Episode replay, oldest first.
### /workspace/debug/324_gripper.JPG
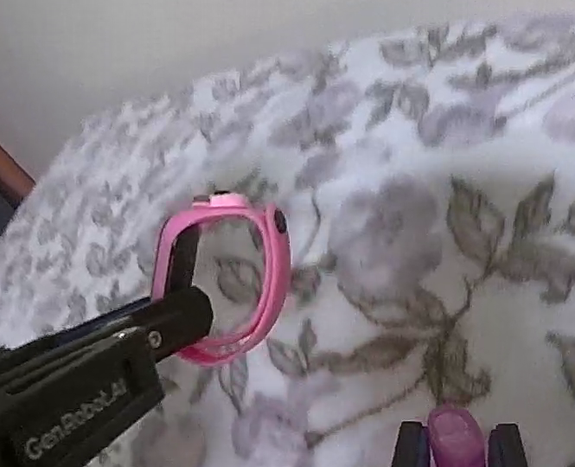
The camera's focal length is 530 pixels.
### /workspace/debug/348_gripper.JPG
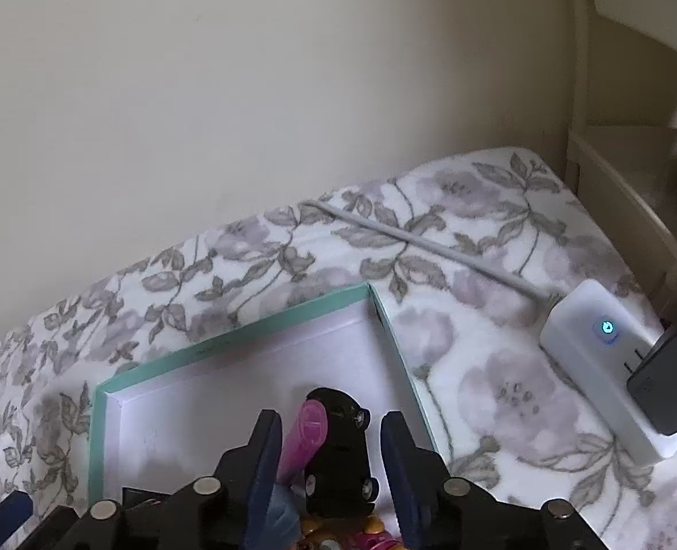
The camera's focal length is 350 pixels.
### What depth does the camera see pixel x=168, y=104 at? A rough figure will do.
27 cm

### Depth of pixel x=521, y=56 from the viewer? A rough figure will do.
27 cm

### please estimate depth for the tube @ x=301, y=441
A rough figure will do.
12 cm

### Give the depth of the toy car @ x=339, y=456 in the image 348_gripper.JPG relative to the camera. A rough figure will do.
15 cm

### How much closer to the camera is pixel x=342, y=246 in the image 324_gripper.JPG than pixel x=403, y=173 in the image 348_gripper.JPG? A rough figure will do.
6 cm

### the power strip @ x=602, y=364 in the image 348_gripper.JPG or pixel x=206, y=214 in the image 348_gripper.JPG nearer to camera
the power strip @ x=602, y=364 in the image 348_gripper.JPG

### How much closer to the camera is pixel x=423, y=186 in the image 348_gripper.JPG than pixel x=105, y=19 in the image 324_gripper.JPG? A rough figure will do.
32 cm

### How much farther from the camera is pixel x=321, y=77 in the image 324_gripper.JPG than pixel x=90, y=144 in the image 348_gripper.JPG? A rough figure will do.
12 cm

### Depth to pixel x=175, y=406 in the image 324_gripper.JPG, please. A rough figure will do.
27 cm

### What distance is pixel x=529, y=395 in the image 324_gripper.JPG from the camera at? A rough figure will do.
16 cm

